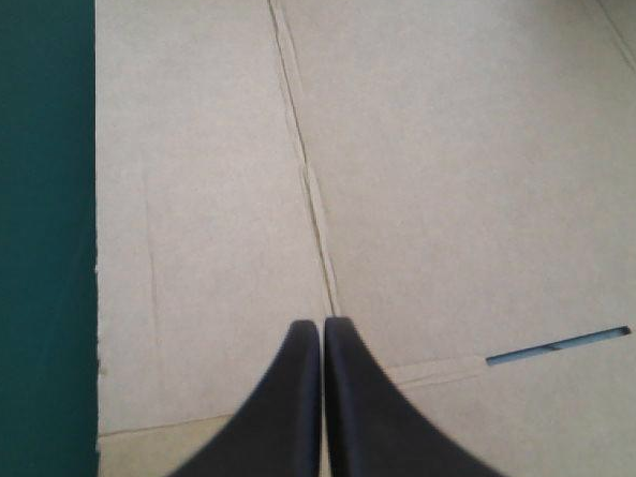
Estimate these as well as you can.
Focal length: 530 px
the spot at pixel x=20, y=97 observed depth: 12.0 in.
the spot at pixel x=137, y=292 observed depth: 9.2 in.
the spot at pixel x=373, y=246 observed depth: 9.4 in.
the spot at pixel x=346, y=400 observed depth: 3.3 in.
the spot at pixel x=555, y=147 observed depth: 9.7 in.
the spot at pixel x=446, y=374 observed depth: 8.5 in.
